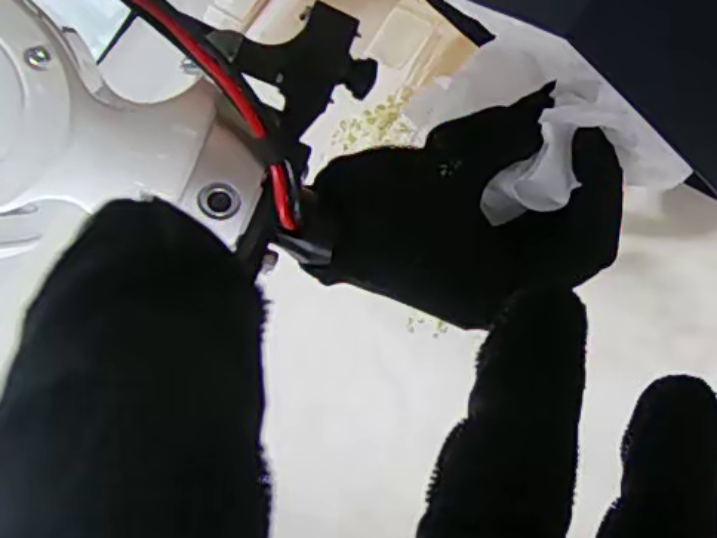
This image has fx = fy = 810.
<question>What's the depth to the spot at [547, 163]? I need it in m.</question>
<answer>0.316</answer>
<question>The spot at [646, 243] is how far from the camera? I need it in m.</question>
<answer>0.655</answer>
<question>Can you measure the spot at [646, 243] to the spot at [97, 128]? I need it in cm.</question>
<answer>48.7</answer>
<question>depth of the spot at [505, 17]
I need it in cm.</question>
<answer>29.5</answer>
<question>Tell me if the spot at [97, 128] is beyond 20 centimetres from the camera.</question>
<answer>yep</answer>
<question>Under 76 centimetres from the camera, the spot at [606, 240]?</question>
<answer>yep</answer>
